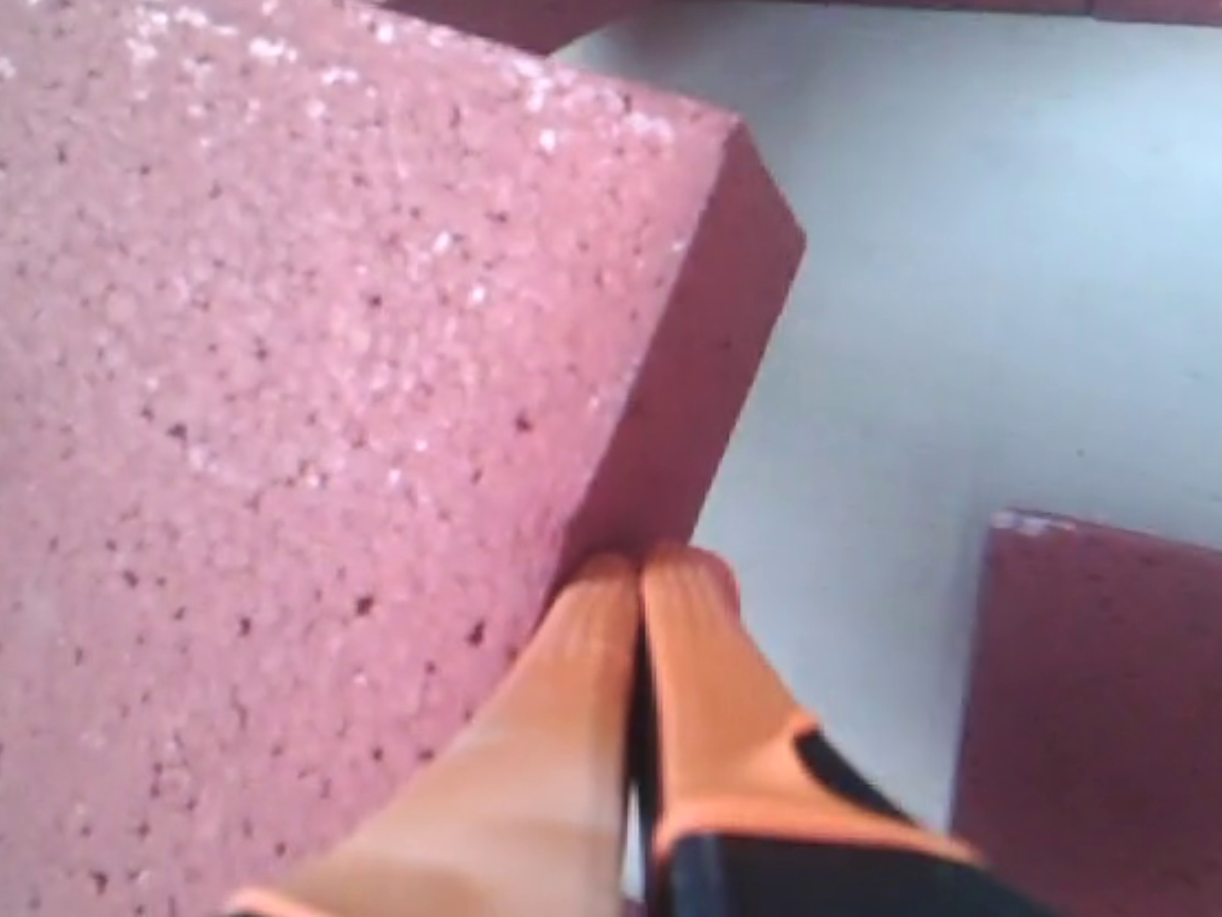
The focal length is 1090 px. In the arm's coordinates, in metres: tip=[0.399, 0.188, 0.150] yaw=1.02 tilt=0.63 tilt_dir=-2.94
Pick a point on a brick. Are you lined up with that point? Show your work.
Brick: at (1161, 750)
Going straight down, the gripper lands at: (932, 531)
Offset right in the picture ~ 0.050 m
Offset up in the picture ~ -0.034 m
Picture right, in the arm's axes = (cos(yaw), sin(yaw)) = (cos(1.02), sin(1.02)) = (0.523, 0.852)
Picture up, in the arm's axes = (-sin(yaw), cos(yaw)) = (-0.852, 0.523)
Move = offset right * picture right + offset up * picture up = 0.050 * (0.523, 0.852) + (-0.034) * (-0.852, 0.523) = (0.055, 0.025) m
New position = tip + move = (0.399, 0.188) + (0.055, 0.025) = (0.454, 0.213) m
Length of the move = sqrt(0.055**2 + 0.025**2) = 0.060 m
Lined up (within 0.02 m)? 0.060 >= 0.02, so no
